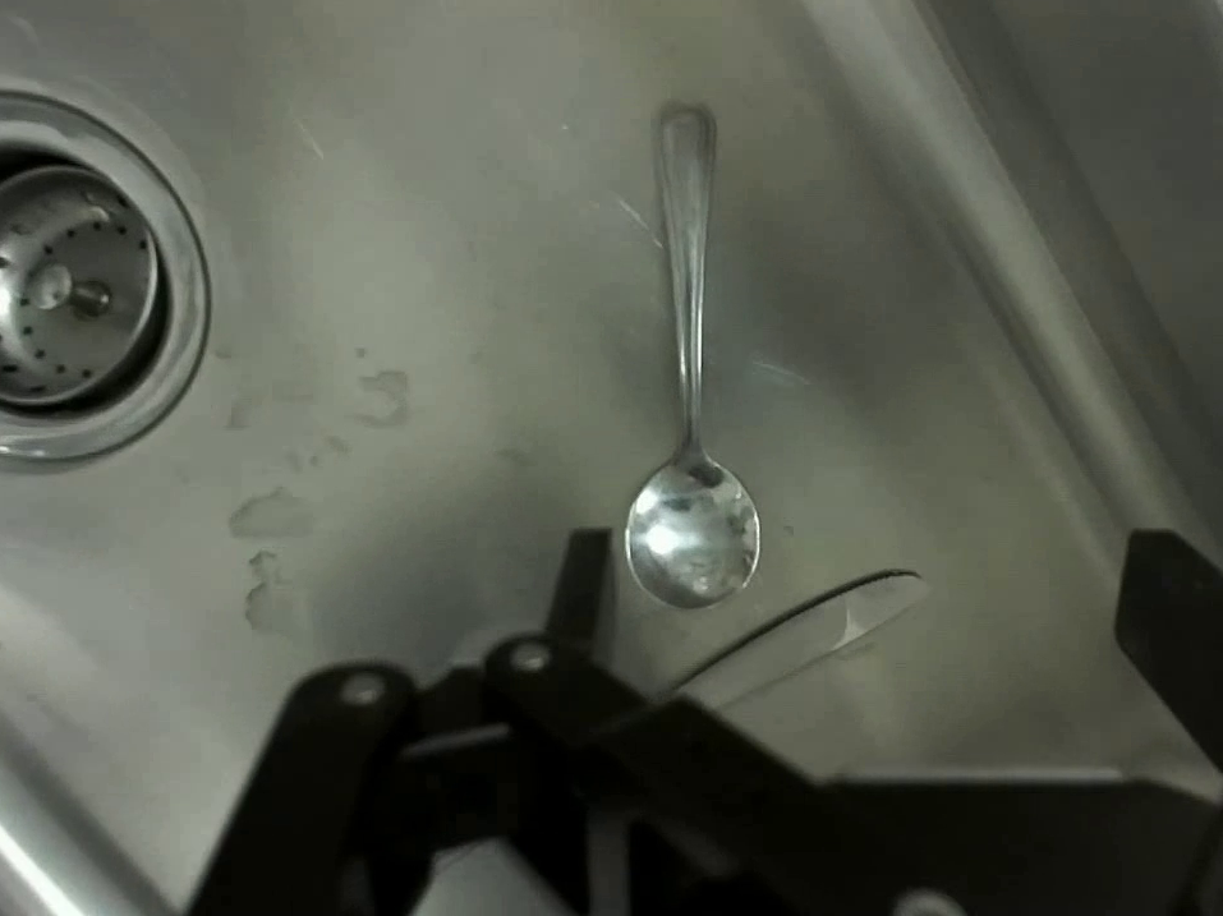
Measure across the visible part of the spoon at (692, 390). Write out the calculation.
True span ≈ 16.2 cm
Endpoints: (692, 106), (692, 608)
Span in pixels = 608 - 106 = 502 px
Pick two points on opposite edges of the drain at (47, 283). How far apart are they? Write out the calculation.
True span ≈ 7.5 cm
Endpoints: (47, 167), (47, 405)
Span in pixels = 405 - 167 = 238 px
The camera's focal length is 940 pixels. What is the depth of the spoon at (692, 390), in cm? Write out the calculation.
Distance = focal length · true span / span in pixels = 940 · 16.2 / 502 = 30.3 cm
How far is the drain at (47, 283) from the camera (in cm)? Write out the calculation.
Distance = focal length · true span / span in pixels = 940 · 7.5 / 238 = 29.6 cm
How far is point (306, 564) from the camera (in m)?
0.316
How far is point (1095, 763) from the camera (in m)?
0.325
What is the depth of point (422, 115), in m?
0.288
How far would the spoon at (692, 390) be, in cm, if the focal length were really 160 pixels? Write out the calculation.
Distance = focal length · true span / span in pixels = 160 · 16.2 / 502 = 5.2 cm
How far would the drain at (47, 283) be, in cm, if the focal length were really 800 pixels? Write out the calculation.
Distance = focal length · true span / span in pixels = 800 · 7.5 / 238 = 25.2 cm
